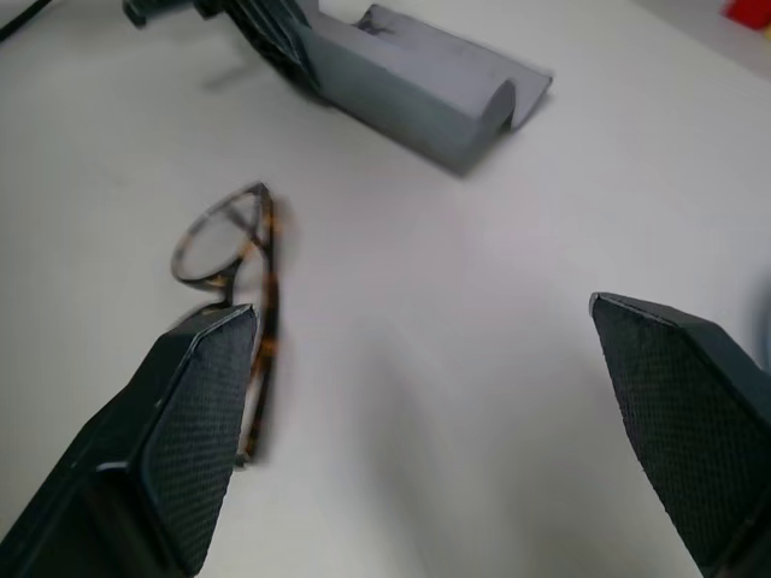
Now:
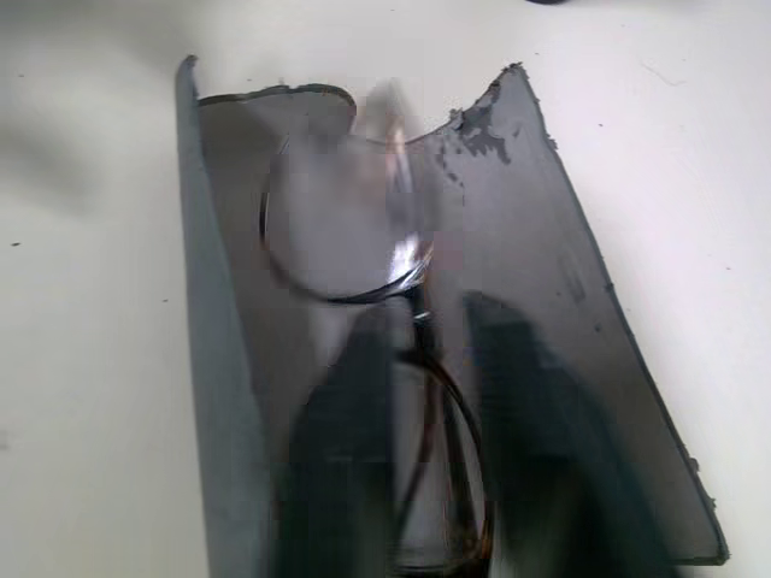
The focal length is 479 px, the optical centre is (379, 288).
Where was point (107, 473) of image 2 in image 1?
[167, 198]
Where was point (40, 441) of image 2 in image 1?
[129, 196]
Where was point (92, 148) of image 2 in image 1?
[102, 93]
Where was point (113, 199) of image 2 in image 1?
[123, 108]
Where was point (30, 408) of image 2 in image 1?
[119, 188]
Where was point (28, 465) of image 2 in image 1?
[128, 205]
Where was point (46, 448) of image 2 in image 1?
[133, 198]
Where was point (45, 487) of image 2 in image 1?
[139, 209]
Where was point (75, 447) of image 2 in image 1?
[147, 194]
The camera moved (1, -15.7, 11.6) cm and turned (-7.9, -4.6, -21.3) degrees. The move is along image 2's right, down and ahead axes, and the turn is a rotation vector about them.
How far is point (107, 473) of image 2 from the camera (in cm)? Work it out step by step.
Same point in image 1: (167, 198)
Lens distortion: small
Without the rotation = (167, 198) rotated by (7.9, 4.6, 21.3) degrees = (262, 66)
Parallax in y = 66 - 473 = -407 px
Pixels from centre = 66 - 288 = -222 px
Depth = (focal length · move down - pixels from centre · move ahead) / parallax = (479 · (-15.7) - (-222) · 11.6) / (-407) = (-7520.3 - (-2575.2)) / (-407) = -4945.1 / (-407) = 12.2 cm
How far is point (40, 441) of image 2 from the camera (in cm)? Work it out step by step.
Same point in image 1: (129, 196)
Lens distortion: small
Without the rotation = (129, 196) rotated by (7.9, 4.6, 21.3) degrees = (227, 51)
Parallax in y = 51 - 441 = -390 px
Pixels from centre = 51 - 288 = -237 px
Depth = (focal length · move down - pixels from centre · move ahead) / parallax = (479 · (-15.7) - (-237) · 11.6) / (-390) = (-7520.3 - (-2749.2)) / (-390) = -4771.1 / (-390) = 12.2 cm
